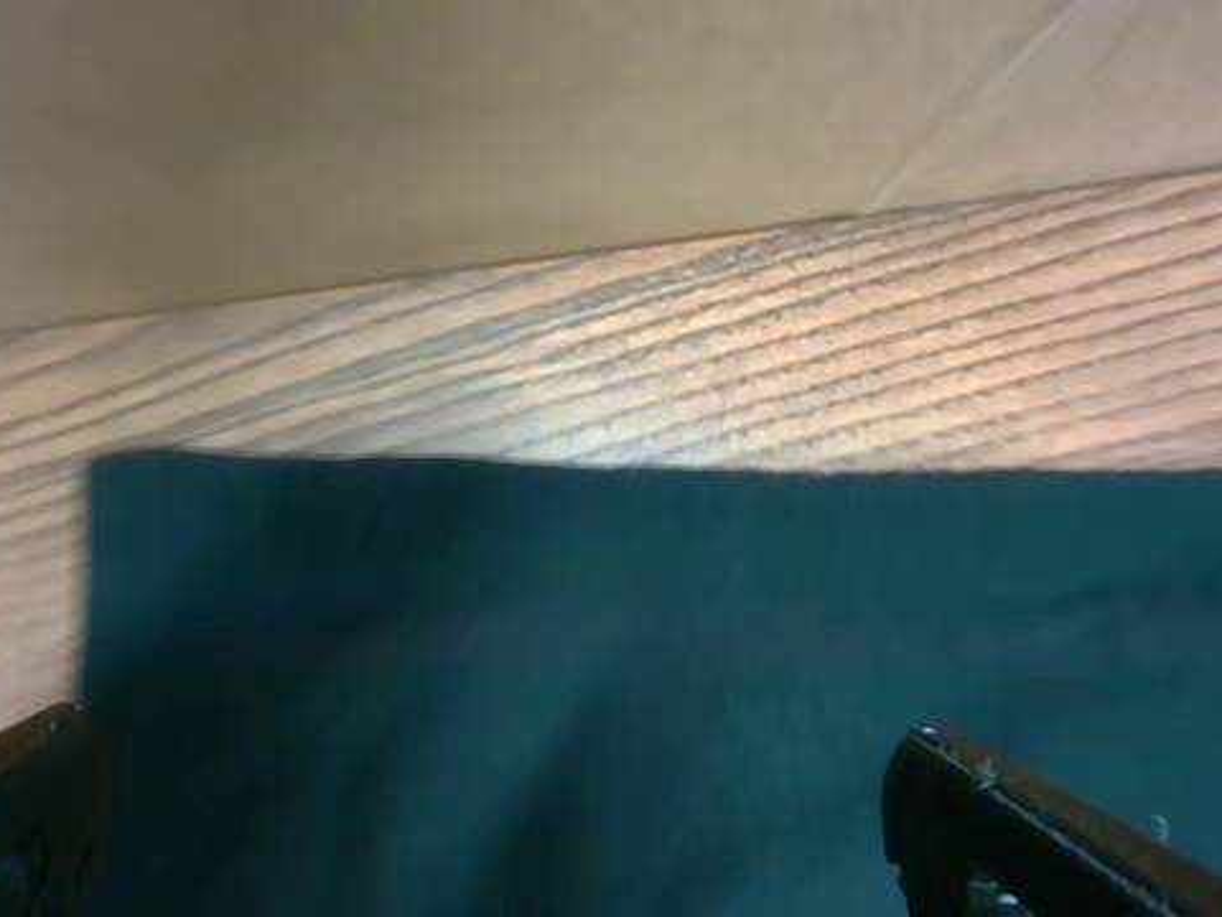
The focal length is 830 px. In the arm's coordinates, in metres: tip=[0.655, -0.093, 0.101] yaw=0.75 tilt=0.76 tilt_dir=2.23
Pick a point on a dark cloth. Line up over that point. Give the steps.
Dark cloth: at (490, 689)
Where the gripper would land: (459, 736)
Gap right in the picture ~ 0.007 m
Gap up in the picture ~ 0.011 m
Picture right, in the arm's axes = (cos(yaw), sin(yaw)) = (cos(0.75), sin(0.75)) = (0.732, 0.682)
Picture up, in the arm's axes = (-sin(yaw), cos(yaw)) = (-0.682, 0.732)
Move = gap right * picture right + gap up * picture up = 0.007 * (0.732, 0.682) + 0.011 * (-0.682, 0.732) = (-0.002, 0.013) m
Target = tip + move = (0.655, -0.093) + (-0.002, 0.013) = (0.653, -0.080) m
Length of the move = sqrt((-0.002)**2 + 0.013**2) = 0.013 m
Lined up before the move (within 0.02 m)? 0.013 < 0.02, so yes
